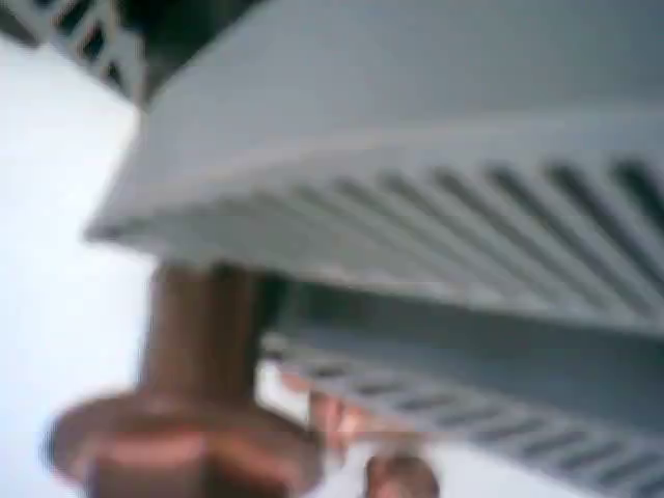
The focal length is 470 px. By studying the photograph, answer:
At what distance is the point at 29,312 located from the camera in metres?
0.233

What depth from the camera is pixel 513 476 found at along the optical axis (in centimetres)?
19.6

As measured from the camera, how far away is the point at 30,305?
0.773 ft

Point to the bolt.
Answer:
(192, 416)

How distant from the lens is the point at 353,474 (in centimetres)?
19.5

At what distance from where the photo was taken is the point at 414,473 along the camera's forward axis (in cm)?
18.7

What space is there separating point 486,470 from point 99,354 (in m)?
0.181

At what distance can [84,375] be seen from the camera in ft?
0.711

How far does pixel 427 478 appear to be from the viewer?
0.187 metres

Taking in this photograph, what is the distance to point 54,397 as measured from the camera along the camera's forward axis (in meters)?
0.209

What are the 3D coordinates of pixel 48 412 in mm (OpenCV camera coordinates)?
(-120, 74, 205)

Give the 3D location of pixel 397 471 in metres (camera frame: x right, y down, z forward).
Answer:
(0.028, 0.091, 0.188)
